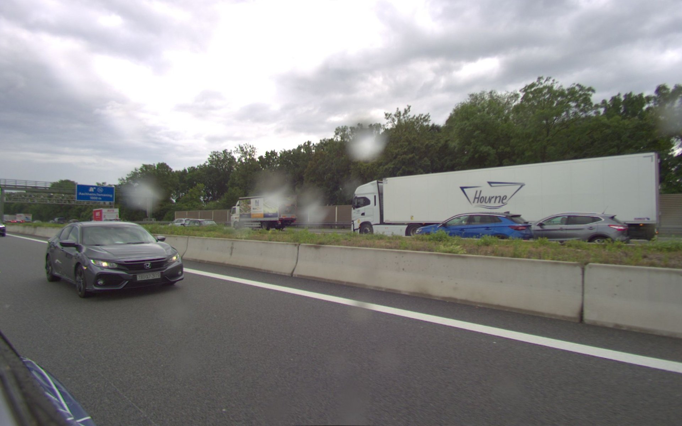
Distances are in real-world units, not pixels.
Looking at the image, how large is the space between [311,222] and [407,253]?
40.9m

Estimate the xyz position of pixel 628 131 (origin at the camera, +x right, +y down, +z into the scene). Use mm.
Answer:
(24486, -6511, 29683)

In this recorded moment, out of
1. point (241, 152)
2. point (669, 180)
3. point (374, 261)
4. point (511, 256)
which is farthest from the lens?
point (241, 152)

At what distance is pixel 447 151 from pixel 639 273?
3912 cm

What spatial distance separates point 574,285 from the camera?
16.5 feet

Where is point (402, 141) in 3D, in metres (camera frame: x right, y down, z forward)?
(8.76, -9.00, 46.45)

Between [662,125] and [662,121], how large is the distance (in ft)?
1.82

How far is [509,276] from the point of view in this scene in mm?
5590

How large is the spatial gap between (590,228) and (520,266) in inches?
394

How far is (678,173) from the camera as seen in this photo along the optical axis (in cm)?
1407

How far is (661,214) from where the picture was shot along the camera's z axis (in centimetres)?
1453

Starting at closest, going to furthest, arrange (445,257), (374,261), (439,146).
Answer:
(445,257) → (374,261) → (439,146)

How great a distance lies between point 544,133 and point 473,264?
1267 inches

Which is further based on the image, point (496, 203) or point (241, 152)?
point (241, 152)

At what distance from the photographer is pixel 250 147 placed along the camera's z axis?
70.7 metres

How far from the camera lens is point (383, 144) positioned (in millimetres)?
52122

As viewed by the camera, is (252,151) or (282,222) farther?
(252,151)

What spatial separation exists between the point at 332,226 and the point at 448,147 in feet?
52.8

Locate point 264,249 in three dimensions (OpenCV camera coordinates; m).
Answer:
(-1.99, 1.01, 9.88)

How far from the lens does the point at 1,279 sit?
8.94 metres

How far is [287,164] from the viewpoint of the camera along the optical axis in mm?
76792

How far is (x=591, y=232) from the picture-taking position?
1315 cm

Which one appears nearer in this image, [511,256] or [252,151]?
[511,256]
